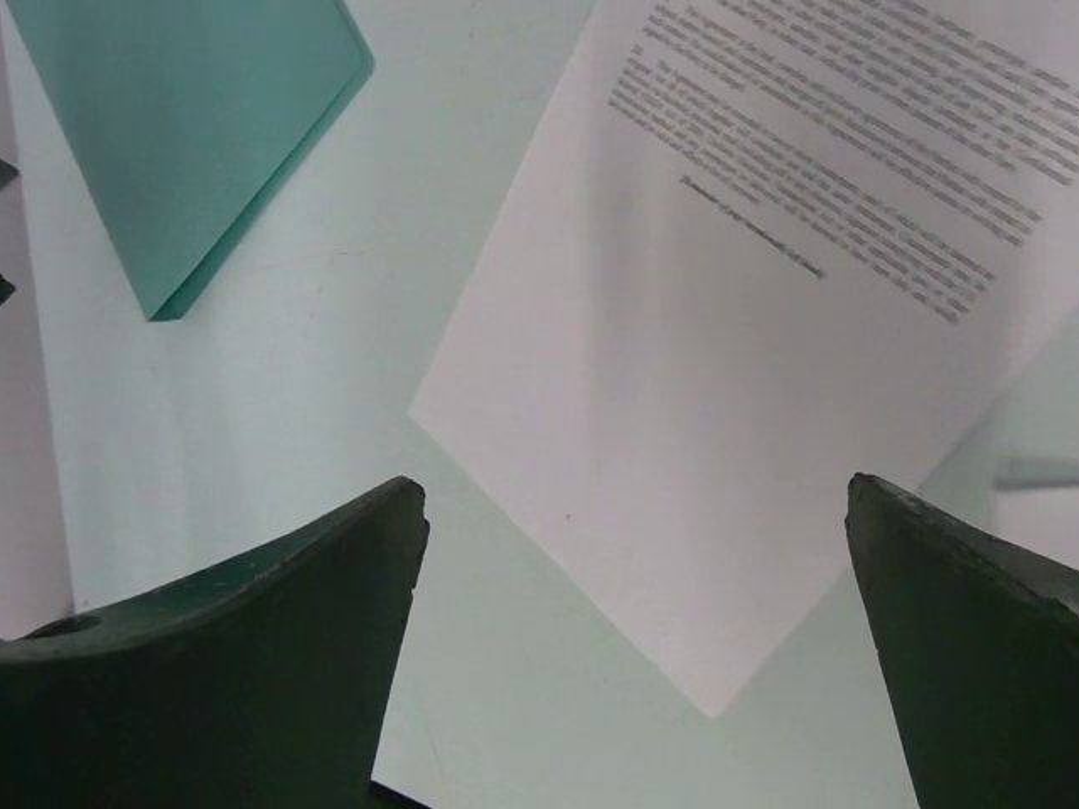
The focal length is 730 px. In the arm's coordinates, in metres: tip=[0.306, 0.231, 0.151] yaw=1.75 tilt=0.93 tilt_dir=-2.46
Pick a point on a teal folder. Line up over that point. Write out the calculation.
Teal folder: pixel (201, 88)
Where the gripper would land: (837, 421)
Gap right in the picture ≈ -0.375 m
Gap up in the picture ≈ 0.173 m
Picture right, in the arm's axes = (cos(yaw), sin(yaw)) = (cos(1.75), sin(1.75)) = (-0.178, 0.984)
Picture up, in the arm's axes = (-sin(yaw), cos(yaw)) = (-0.984, -0.178)
Move = gap right × picture right + gap up × picture up = -0.375 × (-0.178, 0.984) + 0.173 × (-0.984, -0.178) = (-0.103, -0.400) m
New position = tip + move = (0.306, 0.231) + (-0.103, -0.400) = (0.203, -0.169) m
Length of the move = √((-0.103)² + (-0.400)²) = 0.413 m
Lined up before moving (within 0.02 m)? 0.413 ≥ 0.02, so no
